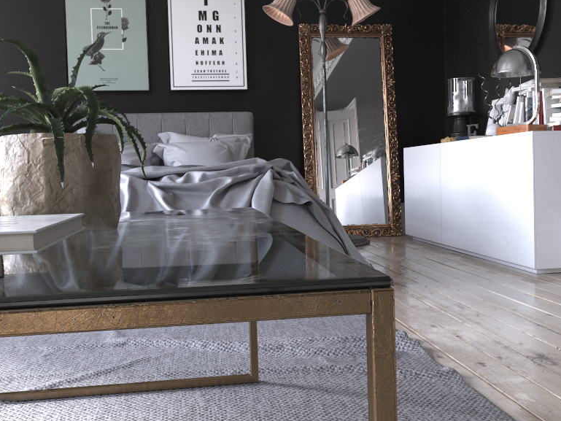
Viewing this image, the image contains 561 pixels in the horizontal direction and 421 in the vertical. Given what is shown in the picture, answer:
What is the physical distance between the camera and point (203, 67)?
6.42 m

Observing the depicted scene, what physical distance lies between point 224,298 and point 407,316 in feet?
8.11

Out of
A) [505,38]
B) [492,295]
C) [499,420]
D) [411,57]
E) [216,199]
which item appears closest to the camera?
[499,420]

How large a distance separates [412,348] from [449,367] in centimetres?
28

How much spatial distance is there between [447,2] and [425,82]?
842mm

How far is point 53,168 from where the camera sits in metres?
1.22

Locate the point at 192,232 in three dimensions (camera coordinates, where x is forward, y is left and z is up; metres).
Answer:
(1.20, 0.16, -0.04)

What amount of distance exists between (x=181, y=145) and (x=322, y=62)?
1515 mm

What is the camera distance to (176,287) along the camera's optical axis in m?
0.61

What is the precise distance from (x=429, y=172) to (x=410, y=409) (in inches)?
158

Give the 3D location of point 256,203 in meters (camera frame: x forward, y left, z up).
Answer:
(3.78, 0.14, 0.04)

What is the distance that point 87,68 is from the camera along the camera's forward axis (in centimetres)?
627

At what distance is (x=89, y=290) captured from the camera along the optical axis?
0.61 m

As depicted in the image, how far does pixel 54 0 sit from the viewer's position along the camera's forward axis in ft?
20.5

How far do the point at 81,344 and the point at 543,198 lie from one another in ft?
9.19

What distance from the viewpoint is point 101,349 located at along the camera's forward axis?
254cm

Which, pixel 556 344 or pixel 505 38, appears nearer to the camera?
pixel 556 344

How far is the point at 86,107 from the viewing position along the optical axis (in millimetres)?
1386

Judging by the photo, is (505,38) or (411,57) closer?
(505,38)

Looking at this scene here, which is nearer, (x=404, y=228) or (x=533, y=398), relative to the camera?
(x=533, y=398)

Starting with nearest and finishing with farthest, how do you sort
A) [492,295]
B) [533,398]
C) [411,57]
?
1. [533,398]
2. [492,295]
3. [411,57]

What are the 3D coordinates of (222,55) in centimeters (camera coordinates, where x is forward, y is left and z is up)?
(645, 58, 155)

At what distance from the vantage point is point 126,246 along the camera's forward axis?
0.98 metres
